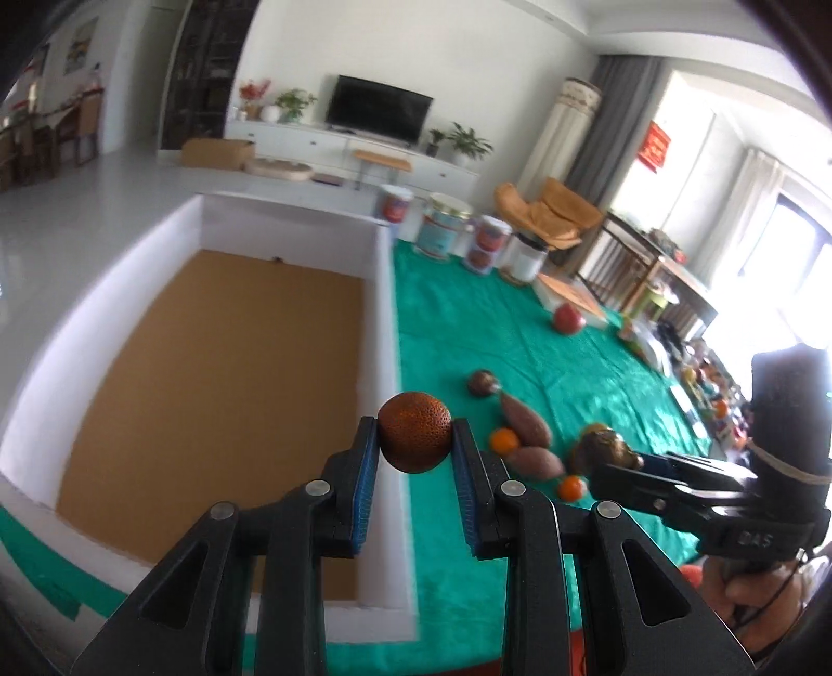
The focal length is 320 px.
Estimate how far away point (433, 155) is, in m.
2.497
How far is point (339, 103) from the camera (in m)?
2.120
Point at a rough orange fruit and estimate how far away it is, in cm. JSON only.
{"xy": [415, 440], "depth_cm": 11.8}
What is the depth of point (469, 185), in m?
2.619
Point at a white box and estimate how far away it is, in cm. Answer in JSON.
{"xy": [382, 323], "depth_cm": 28.7}
